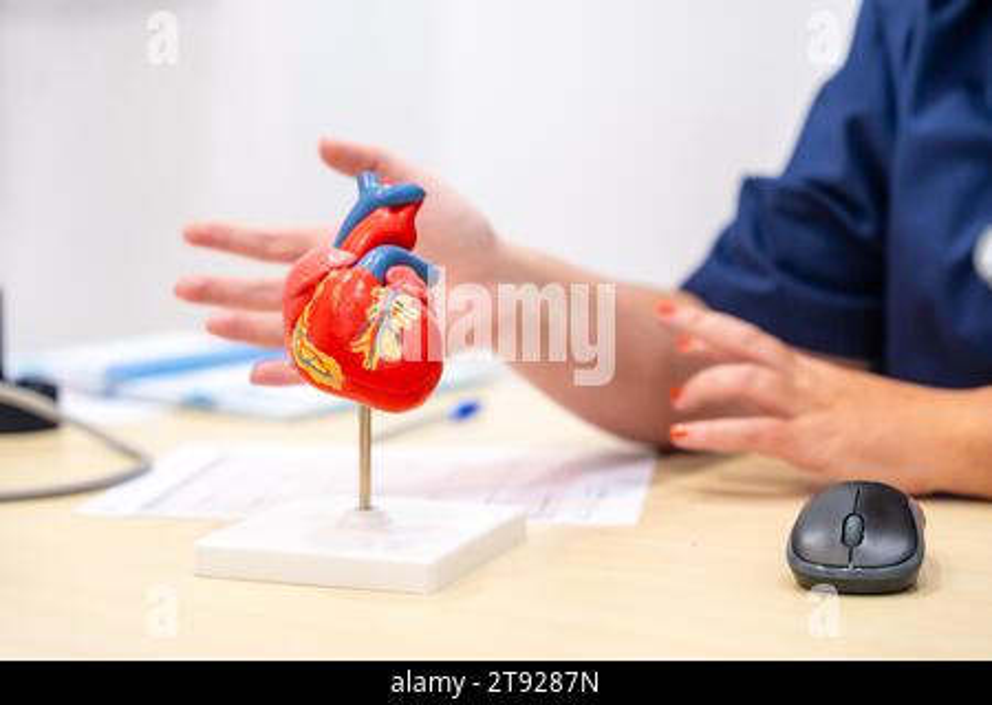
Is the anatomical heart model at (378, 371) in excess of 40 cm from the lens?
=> yes
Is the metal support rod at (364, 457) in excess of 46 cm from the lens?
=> yes
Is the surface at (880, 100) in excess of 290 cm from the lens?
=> no
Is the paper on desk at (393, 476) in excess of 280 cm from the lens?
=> no
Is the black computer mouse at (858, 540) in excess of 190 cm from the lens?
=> no
